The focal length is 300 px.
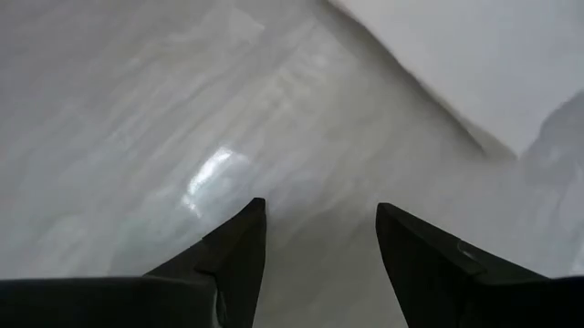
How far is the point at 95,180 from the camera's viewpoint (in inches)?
3.92

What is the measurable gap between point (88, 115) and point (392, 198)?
113 millimetres

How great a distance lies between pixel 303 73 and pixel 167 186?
0.064 metres

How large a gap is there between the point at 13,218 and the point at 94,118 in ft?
0.133

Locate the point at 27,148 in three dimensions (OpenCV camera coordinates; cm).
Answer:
(-8.9, -0.6, 9.7)

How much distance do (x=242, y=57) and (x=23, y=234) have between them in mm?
94

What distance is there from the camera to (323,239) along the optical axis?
10.8 cm

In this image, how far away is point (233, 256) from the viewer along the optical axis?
0.068 meters

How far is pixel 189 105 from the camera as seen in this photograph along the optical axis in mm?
106

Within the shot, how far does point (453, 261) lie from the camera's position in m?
0.064

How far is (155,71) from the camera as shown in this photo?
10.5 centimetres

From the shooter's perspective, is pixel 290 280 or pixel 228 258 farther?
pixel 290 280

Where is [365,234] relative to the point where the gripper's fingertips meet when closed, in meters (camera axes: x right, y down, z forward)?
(0.016, 0.006, 0.001)

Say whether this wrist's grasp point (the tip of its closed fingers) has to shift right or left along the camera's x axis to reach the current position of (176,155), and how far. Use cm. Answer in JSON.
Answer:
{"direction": "left", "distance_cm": 5.2}

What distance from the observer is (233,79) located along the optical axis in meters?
0.108

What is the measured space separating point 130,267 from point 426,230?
3.72 inches

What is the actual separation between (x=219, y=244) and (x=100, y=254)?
5.4 cm

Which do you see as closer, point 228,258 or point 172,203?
point 228,258

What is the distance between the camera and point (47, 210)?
0.318 feet

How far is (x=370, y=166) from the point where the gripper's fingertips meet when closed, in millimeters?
27

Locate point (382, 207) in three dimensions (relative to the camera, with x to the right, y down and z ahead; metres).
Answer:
(0.030, 0.014, 0.102)

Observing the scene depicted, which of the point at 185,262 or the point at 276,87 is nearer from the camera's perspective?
the point at 185,262

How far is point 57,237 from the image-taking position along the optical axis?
97 mm

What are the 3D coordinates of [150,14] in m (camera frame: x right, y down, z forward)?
(-0.053, -0.056, 0.106)
